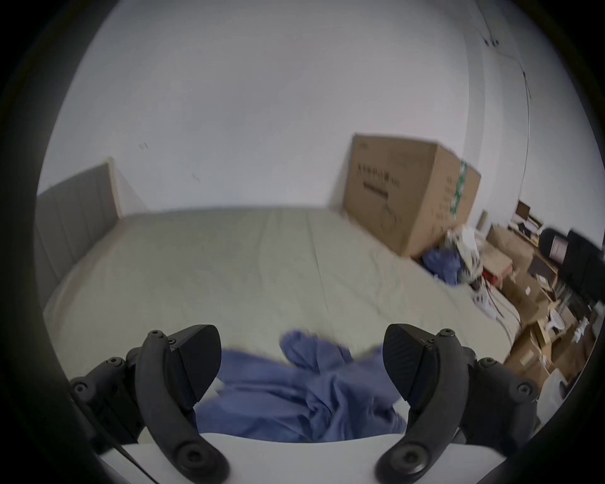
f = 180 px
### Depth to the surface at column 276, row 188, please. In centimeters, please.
103.1 centimetres

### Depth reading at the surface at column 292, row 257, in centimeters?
60.9 centimetres

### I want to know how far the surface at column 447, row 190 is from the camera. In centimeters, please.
58.7 centimetres

